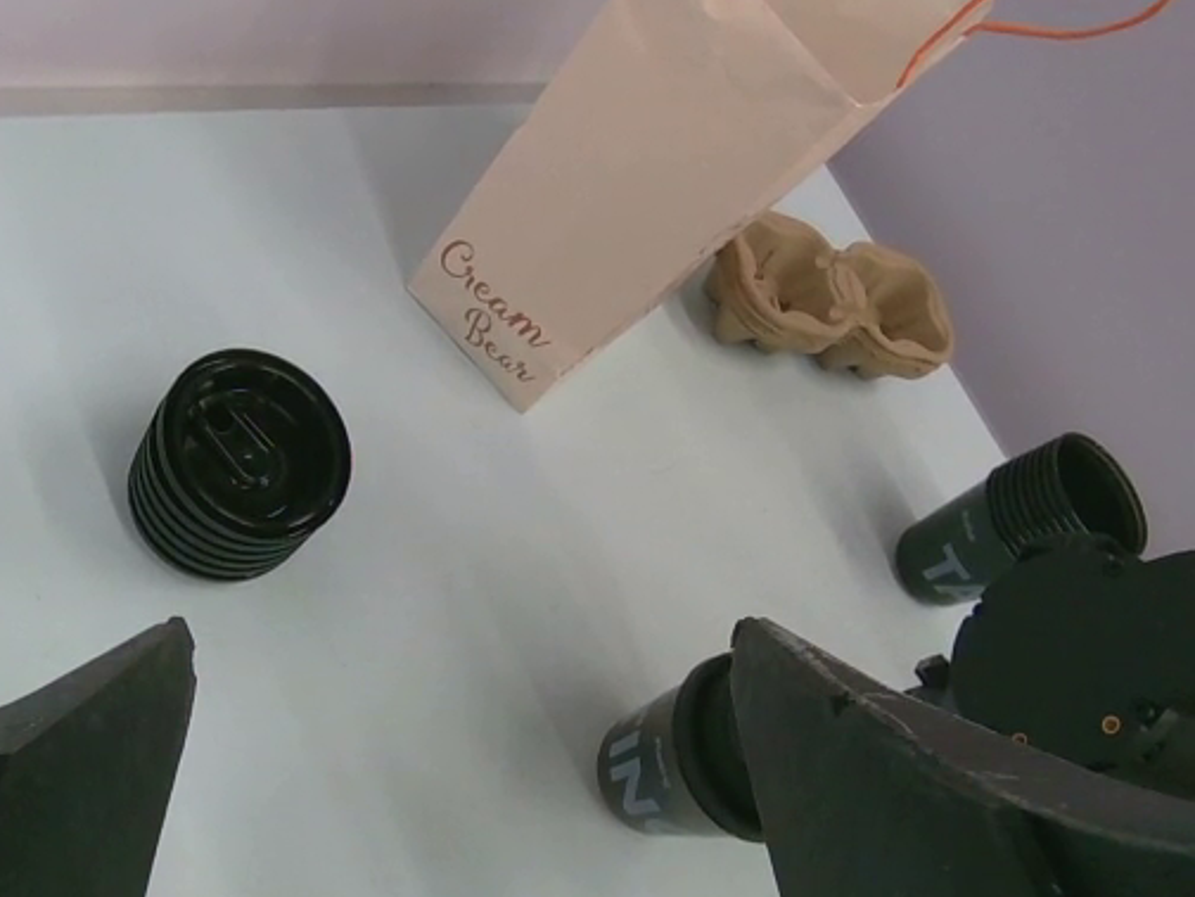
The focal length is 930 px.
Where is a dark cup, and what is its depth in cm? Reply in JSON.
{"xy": [1058, 490], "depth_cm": 57.6}
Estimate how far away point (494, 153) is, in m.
0.67
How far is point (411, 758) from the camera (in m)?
0.47
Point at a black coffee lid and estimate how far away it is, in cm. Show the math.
Pixel: (240, 463)
Endpoints: (176, 565), (303, 374)
Apparent size = sqrt((303 - 176)**2 + (565 - 374)**2) = 229 px
Actual size ~ 10.7 cm
Distance = focal length * actual size / apparent size = 930 * 10.7 / 229 = 43.5 cm
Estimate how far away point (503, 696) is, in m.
0.51
